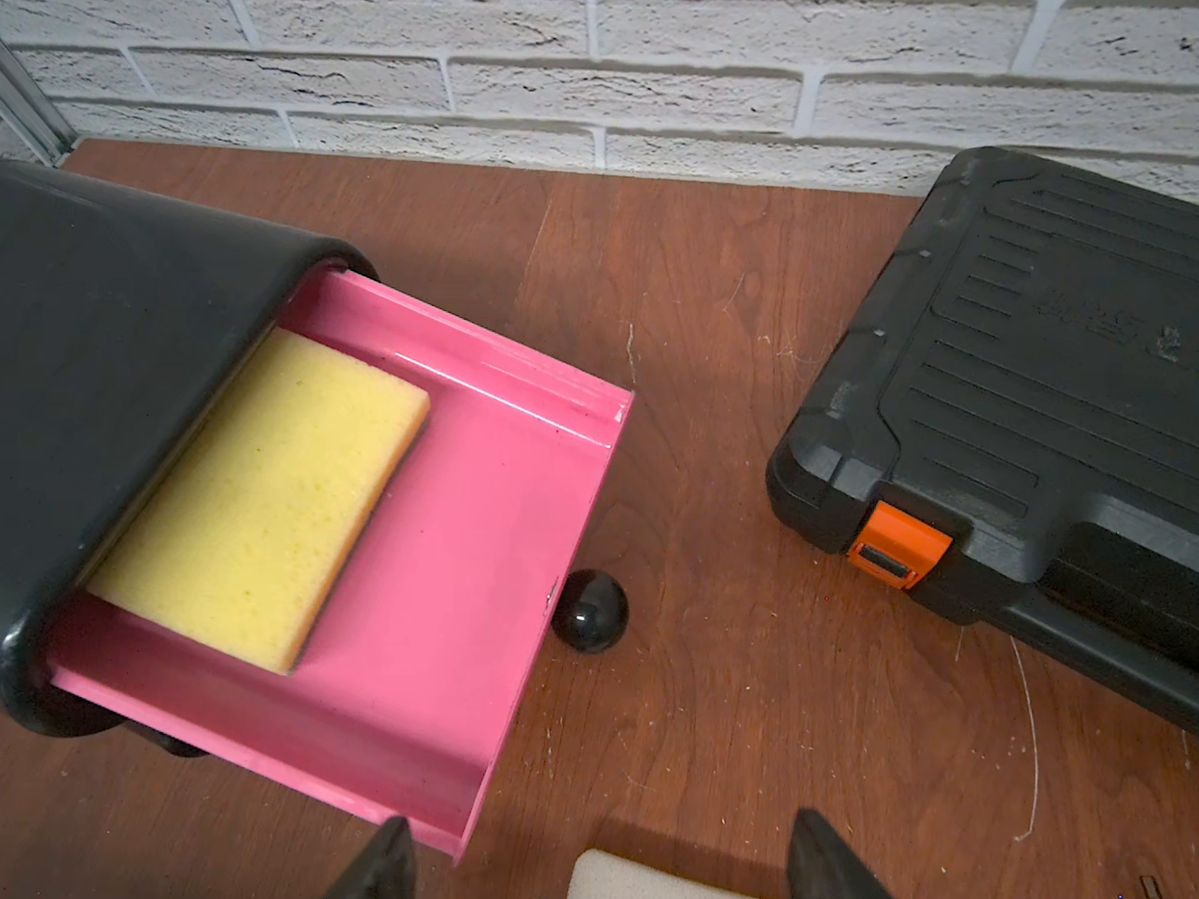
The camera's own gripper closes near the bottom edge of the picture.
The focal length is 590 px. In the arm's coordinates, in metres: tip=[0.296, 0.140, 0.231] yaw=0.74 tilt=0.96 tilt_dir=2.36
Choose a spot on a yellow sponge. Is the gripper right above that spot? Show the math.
Yellow sponge: at (222, 563)
Where the gripper would land: (638, 852)
Error right in the image: about -0.140 m
Error up in the image: about 0.082 m
Image right, in the arm's axes = (cos(yaw), sin(yaw)) = (cos(0.74), sin(0.74)) = (0.738, 0.674)
Image up, in the arm's axes = (-sin(yaw), cos(yaw)) = (-0.674, 0.738)
Move = error right * image right + error up * image up = -0.140 * (0.738, 0.674) + 0.082 * (-0.674, 0.738) = (-0.159, -0.034) m
Goal = tip + move = (0.296, 0.140) + (-0.159, -0.034) = (0.137, 0.106) m
Distance to move = sqrt((-0.159)^2 + (-0.034)^2) = 0.163 m
Lined up (within 0.02 m)? 0.163 >= 0.02, so no
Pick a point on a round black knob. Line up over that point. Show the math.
Round black knob: at (590, 615)
Where the gripper would land: (638, 852)
Error right in the image: about -0.019 m
Error up in the image: about 0.092 m
Image right, in the arm's axes = (cos(yaw), sin(yaw)) = (cos(0.74), sin(0.74)) = (0.738, 0.674)
Image up, in the arm's axes = (-sin(yaw), cos(yaw)) = (-0.674, 0.738)
Move = error right * image right + error up * image up = -0.019 * (0.738, 0.674) + 0.092 * (-0.674, 0.738) = (-0.076, 0.055) m
Goal = tip + move = (0.296, 0.140) + (-0.076, 0.055) = (0.220, 0.195) m
Distance to move = sqrt((-0.076)^2 + 0.055^2) = 0.094 m
Lined up already (within 0.02 m)? 0.094 >= 0.02, so no
